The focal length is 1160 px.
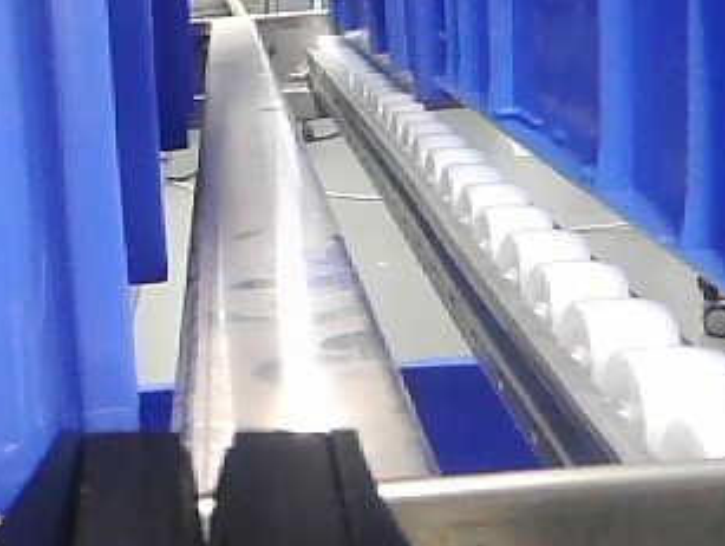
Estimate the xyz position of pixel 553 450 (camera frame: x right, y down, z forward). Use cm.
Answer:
(5.1, 4.8, 33.8)

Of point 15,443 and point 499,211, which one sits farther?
point 499,211

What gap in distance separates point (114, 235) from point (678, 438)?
0.437 ft

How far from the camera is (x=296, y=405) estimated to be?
26.9 cm

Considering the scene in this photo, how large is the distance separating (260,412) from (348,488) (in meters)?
0.17

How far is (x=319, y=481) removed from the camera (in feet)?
0.32

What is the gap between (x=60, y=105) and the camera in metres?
0.20

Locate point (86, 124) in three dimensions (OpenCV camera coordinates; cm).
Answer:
(-4.8, -2.6, 19.7)

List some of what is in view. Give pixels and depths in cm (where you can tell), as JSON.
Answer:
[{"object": "roller track", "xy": [565, 317], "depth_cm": 35.2}, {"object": "guide rail", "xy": [249, 225]}]

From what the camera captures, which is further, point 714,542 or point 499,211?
point 499,211

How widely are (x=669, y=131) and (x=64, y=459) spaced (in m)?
0.26

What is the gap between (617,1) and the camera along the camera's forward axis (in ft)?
1.15

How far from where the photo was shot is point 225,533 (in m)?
0.09

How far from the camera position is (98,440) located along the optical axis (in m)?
0.10

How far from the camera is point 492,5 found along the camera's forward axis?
485 millimetres

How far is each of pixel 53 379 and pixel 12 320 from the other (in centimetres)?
1.4

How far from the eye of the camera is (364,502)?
0.10 metres
